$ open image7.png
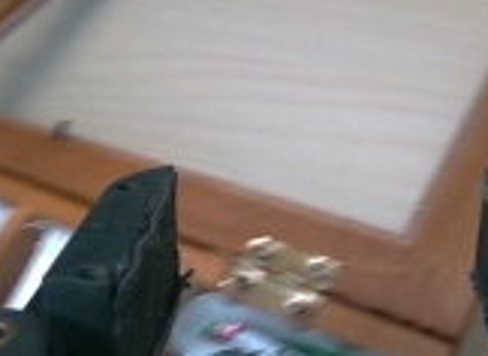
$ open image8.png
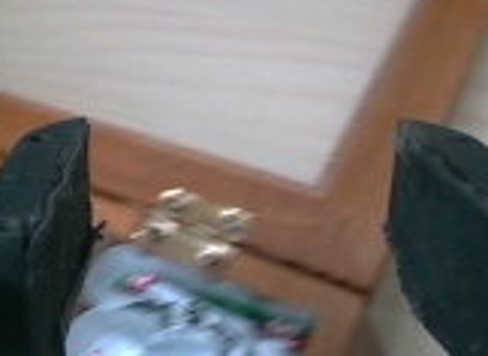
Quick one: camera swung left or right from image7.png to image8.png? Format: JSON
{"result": "right"}
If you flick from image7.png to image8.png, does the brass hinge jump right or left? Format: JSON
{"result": "left"}
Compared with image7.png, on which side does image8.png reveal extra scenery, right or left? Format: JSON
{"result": "right"}
